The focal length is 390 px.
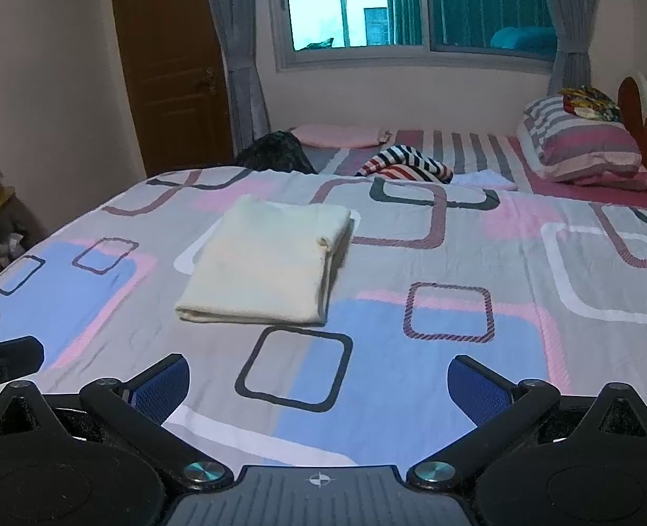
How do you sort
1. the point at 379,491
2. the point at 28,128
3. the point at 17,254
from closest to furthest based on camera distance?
the point at 379,491, the point at 17,254, the point at 28,128

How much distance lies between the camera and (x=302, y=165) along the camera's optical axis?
4.223ft

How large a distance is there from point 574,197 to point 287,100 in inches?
67.56

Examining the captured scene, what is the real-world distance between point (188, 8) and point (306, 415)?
2590 millimetres

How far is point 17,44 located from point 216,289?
241.4cm

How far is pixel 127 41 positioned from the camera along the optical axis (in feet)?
7.36

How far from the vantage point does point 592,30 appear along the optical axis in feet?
4.98

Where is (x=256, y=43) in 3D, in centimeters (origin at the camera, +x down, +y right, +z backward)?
(-133.8, -40.5, -211.0)

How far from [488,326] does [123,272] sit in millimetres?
517

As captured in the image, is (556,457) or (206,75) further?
(206,75)

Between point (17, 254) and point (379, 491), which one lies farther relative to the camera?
point (17, 254)

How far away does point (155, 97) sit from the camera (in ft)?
7.99

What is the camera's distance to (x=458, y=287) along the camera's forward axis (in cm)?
47.6

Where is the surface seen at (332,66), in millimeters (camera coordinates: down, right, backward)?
(-1151, 57, -2107)

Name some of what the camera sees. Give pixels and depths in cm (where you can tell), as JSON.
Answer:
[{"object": "patterned bedspread", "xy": [505, 258], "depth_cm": 52.1}, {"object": "striped garment", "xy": [405, 168], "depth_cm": 121.0}, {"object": "cream garment", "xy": [268, 266]}]

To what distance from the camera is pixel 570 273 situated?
48.1 centimetres

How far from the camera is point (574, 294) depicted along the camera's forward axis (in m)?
0.44

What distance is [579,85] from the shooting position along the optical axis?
5.569 ft
